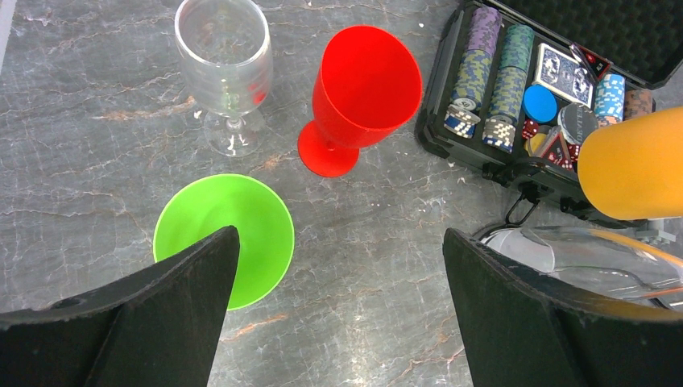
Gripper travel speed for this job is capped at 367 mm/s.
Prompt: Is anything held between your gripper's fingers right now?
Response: No, the fingers are apart with nothing held between them.

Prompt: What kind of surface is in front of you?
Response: It is a grey, stone-look surface with pale and rust-coloured veins.

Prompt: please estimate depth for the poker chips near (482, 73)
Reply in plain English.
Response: 412 mm.

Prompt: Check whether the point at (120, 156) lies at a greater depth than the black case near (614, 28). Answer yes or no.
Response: no

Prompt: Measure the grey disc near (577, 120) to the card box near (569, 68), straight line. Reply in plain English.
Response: Close to 74 mm.

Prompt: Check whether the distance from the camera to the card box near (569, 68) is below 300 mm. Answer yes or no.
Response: no

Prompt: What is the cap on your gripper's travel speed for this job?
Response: My gripper's travel speed is capped at 367 mm/s.

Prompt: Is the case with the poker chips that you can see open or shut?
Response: Open

